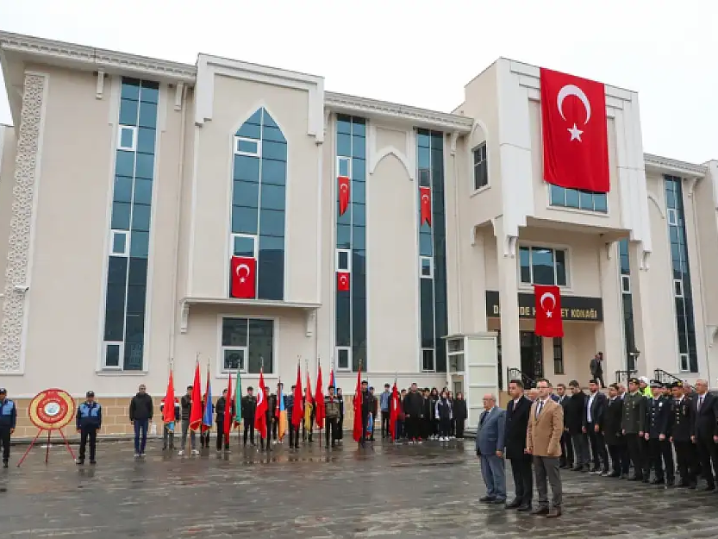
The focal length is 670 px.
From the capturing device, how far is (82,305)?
22360 millimetres

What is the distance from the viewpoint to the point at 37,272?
21.9m

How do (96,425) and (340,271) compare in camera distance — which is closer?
(96,425)

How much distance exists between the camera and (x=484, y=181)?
26882mm

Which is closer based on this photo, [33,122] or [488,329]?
[33,122]

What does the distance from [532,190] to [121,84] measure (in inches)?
611

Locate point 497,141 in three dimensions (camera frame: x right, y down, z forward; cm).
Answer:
(542, -501, 2587)

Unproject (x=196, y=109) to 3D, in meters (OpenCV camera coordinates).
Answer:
(-5.60, -5.53, 23.50)

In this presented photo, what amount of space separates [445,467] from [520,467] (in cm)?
489

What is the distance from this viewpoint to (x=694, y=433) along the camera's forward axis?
1062cm

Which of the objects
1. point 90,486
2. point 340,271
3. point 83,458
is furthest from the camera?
point 340,271

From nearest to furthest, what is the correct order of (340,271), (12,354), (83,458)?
(83,458) < (12,354) < (340,271)

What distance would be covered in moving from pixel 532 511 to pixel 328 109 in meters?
20.2

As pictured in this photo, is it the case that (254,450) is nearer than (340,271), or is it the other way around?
(254,450)

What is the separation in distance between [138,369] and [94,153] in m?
7.53

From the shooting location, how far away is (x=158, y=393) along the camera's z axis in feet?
74.1

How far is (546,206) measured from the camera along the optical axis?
1022 inches

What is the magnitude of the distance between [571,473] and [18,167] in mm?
19321

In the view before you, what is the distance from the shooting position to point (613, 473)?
1217 cm

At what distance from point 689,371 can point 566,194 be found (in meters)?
11.4

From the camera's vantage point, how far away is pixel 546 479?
29.6 ft

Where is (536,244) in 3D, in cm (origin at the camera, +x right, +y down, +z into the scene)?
(766, -108, 2853)

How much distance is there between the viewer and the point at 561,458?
14023 millimetres
